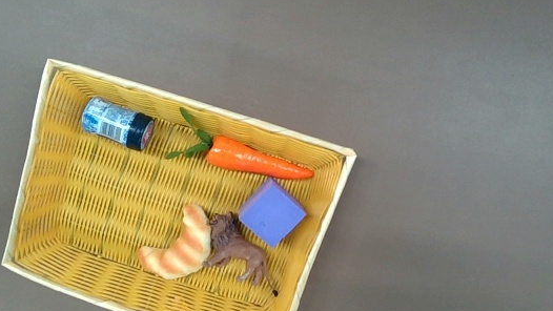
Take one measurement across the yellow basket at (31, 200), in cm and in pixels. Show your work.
Actual size ≈ 36.5 cm
Opposite edges: (26, 168), (316, 255)
Size in the image = sqrt((316 - 26)^2 + (255 - 168)^2) = 303 px
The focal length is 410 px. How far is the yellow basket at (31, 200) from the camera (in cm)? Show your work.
Depth = focal length * actual size / size in the image = 410 * 36.5 / 303 = 49.4 cm
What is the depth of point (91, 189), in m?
0.566
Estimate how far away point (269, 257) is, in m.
0.570
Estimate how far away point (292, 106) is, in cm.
55.1
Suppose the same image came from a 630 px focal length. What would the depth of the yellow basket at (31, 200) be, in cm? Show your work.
Depth = focal length * actual size / size in the image = 630 * 36.5 / 303 = 75.9 cm
